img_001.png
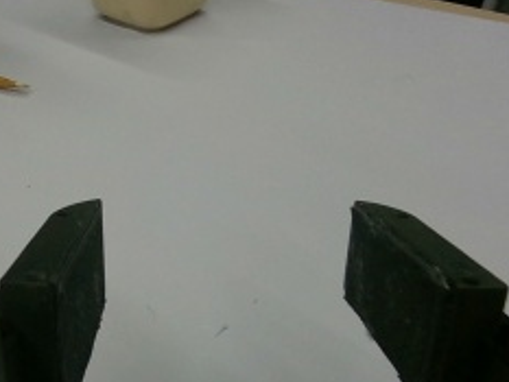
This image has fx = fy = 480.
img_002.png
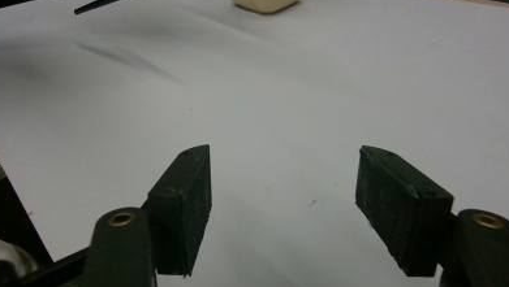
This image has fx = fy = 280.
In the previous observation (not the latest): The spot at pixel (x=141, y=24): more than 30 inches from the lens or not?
No.
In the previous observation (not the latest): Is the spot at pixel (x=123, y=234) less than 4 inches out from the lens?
No.
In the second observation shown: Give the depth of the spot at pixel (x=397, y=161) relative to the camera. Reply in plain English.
The depth is 3.4 inches.
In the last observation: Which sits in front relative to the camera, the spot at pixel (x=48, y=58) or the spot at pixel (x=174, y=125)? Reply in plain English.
Should be the spot at pixel (x=174, y=125).
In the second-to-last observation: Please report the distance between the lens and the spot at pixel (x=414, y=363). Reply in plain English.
Maybe 3.3 inches.
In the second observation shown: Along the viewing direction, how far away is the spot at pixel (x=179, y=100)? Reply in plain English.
That's 9.5 inches.
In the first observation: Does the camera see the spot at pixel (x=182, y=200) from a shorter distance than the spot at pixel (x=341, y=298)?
No.
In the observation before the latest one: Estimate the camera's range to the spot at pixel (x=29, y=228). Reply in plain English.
8.1 inches from the camera.
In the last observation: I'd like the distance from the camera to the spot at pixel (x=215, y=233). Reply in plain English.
It's about 6.1 inches away.
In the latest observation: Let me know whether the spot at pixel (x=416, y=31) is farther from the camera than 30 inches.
No.
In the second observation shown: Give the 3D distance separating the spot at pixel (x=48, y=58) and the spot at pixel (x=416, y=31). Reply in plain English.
Around 15.9 inches.
